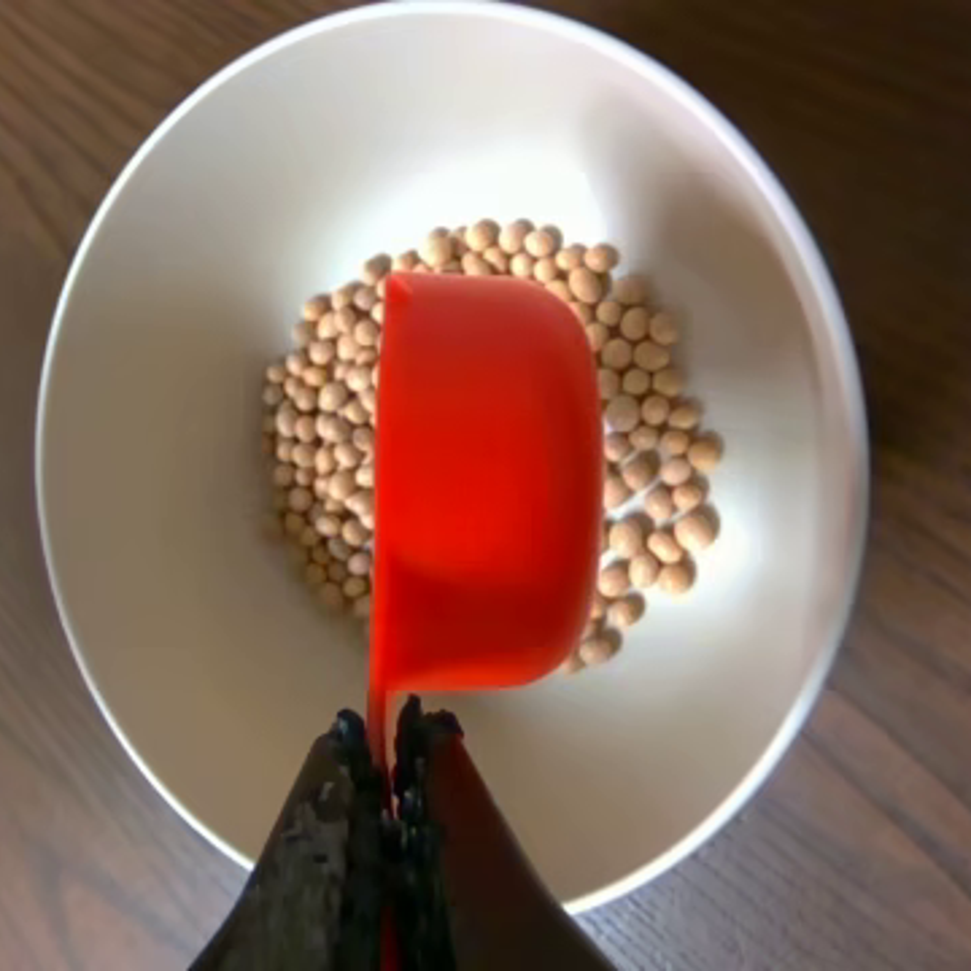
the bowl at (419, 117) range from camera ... 18.1 centimeters
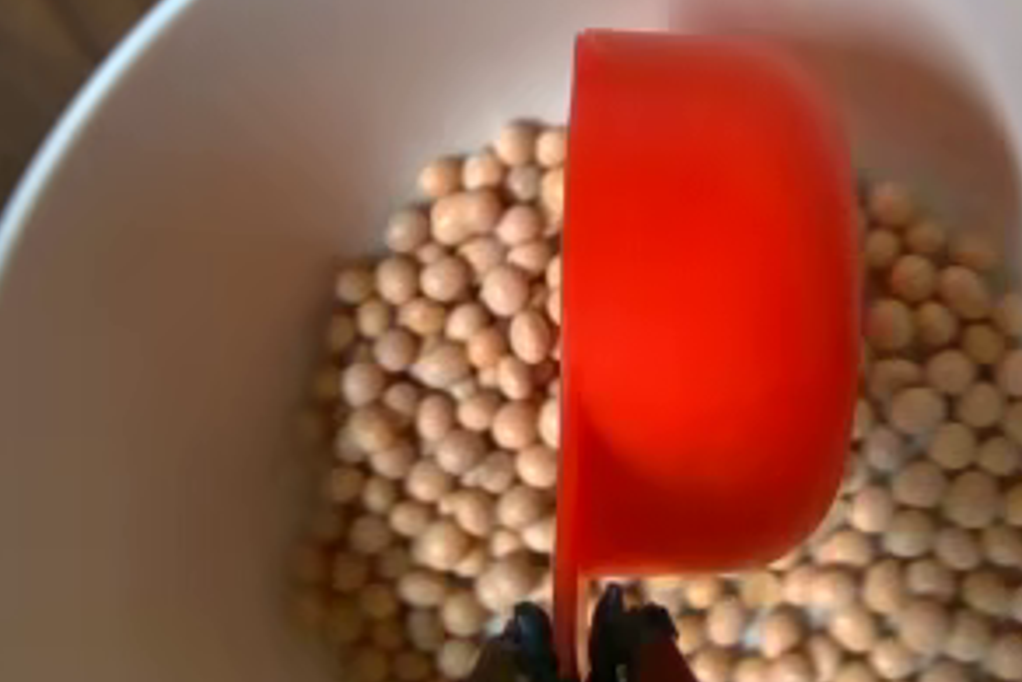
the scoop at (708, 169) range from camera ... 10.5 centimeters
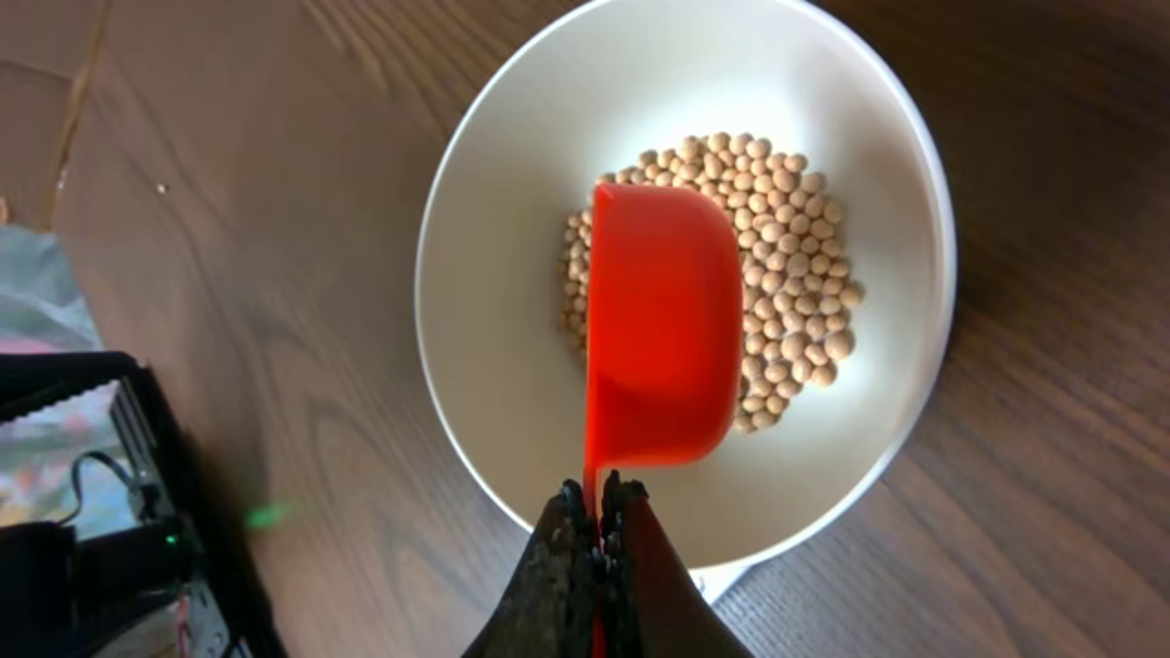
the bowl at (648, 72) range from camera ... 19.9 centimeters
